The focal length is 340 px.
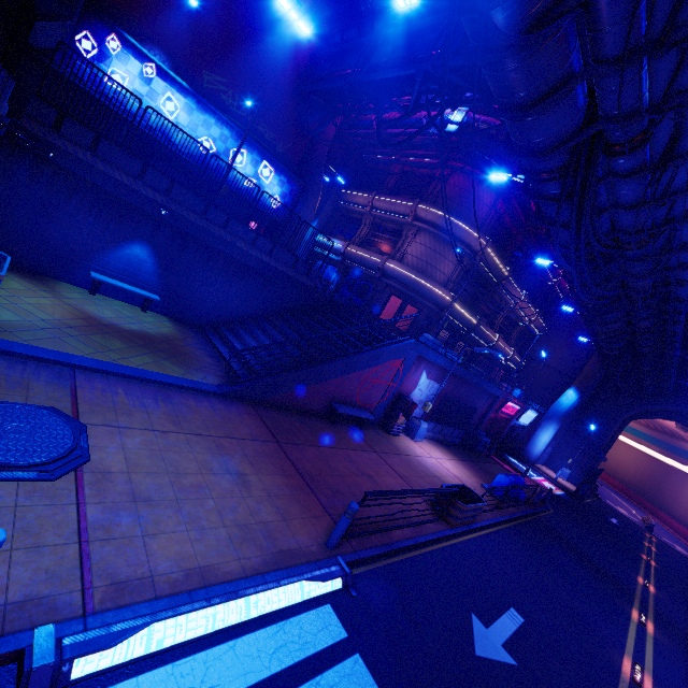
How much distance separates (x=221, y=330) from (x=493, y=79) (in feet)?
43.9

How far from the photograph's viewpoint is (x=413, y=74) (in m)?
14.7

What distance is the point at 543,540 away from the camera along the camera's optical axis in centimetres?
1525

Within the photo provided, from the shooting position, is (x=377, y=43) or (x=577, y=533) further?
(x=577, y=533)

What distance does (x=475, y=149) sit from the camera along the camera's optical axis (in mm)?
21859

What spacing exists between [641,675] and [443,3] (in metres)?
23.9

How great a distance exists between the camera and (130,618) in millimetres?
4164

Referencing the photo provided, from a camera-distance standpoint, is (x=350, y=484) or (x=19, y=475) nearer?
(x=19, y=475)

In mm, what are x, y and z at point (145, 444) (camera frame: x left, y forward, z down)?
(4104, 7117, 2080)

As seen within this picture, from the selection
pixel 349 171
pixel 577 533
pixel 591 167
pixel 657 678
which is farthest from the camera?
pixel 349 171

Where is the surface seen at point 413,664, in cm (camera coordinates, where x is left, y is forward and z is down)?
(-119, 589, 549)

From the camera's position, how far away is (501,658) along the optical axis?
714cm

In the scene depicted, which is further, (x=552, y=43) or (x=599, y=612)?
(x=599, y=612)

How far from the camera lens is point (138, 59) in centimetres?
1591

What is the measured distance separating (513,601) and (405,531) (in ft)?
11.5

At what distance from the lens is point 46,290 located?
11.2 m

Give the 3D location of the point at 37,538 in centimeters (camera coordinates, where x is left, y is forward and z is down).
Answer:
(396, 443, 250)

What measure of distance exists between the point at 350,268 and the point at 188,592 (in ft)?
87.0

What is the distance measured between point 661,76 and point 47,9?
16437 millimetres

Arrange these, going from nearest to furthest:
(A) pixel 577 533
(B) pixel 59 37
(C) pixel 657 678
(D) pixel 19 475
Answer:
(D) pixel 19 475, (C) pixel 657 678, (B) pixel 59 37, (A) pixel 577 533

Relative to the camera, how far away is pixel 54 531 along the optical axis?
462 centimetres

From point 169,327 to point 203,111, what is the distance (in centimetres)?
1230

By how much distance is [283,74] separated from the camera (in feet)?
66.5
